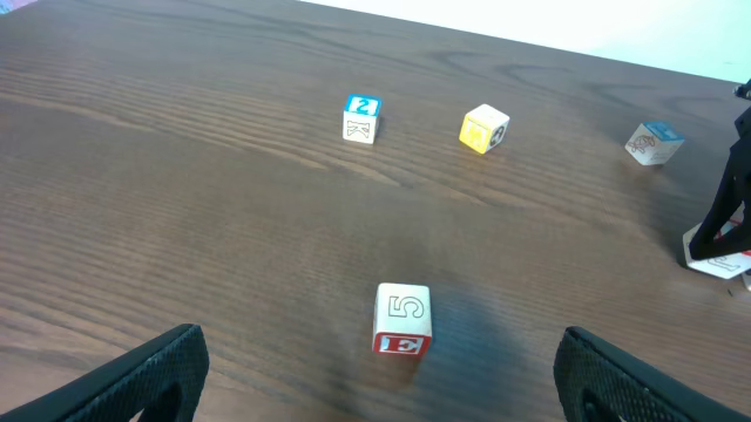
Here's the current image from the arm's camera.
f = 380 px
<question>What distance along the pointing axis separates the jaws from the yellow block at 475,134? Reply in plain English.</question>
<answer>In the gripper's forward direction, the gap from the tips to the yellow block at 475,134 measures 27.5 centimetres.</answer>
<question>gripper has to go right for the yellow block at 475,134?</question>
<answer>yes</answer>
